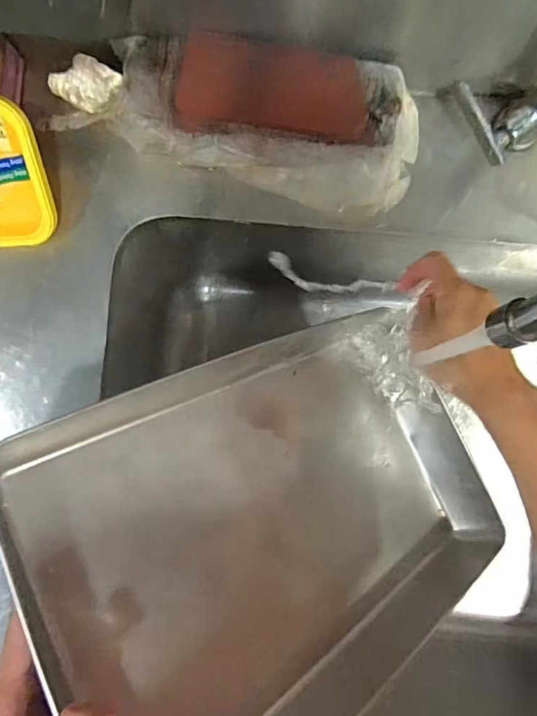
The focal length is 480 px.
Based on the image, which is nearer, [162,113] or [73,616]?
[73,616]

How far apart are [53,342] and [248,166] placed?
9.37 inches

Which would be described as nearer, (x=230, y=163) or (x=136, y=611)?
(x=136, y=611)

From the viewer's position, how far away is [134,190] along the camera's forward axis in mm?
439

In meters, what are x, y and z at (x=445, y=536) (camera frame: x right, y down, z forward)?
(0.197, 0.199, 0.531)

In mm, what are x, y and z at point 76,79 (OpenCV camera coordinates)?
(-161, -234, 403)

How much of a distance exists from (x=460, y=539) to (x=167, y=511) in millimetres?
333

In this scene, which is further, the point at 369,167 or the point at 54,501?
the point at 369,167

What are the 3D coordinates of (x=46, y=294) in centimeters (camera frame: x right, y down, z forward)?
(-20.3, -5.8, 43.7)

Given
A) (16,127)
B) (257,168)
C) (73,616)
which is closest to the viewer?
(73,616)

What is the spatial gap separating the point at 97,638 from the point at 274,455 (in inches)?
8.13

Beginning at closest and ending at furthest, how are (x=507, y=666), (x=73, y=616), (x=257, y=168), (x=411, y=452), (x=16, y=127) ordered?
(x=73, y=616)
(x=16, y=127)
(x=257, y=168)
(x=411, y=452)
(x=507, y=666)

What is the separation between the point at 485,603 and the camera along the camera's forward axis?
70.5 cm

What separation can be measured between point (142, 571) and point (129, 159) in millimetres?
354

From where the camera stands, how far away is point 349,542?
47.1 cm

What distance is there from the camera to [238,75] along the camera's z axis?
1.292ft

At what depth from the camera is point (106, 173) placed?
438 millimetres

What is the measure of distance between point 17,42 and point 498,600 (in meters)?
0.88

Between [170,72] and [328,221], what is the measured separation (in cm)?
17.8

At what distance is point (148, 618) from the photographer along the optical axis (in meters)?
0.36

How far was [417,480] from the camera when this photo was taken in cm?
54.2

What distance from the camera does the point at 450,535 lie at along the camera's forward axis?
0.53 m

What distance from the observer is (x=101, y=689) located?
32.1cm
